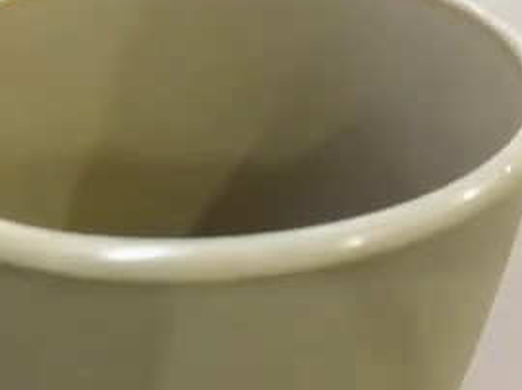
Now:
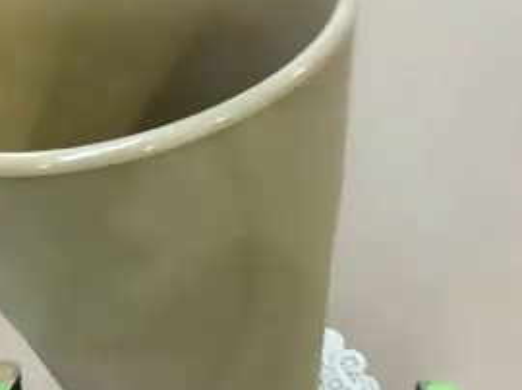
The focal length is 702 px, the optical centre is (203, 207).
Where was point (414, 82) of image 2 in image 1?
hidden
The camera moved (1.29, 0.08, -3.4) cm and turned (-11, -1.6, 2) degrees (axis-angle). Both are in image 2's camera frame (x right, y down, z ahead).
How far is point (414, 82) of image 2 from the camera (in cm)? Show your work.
In image 1: hidden, so can't triangulate
Depth by eye ≈ 34.0 cm
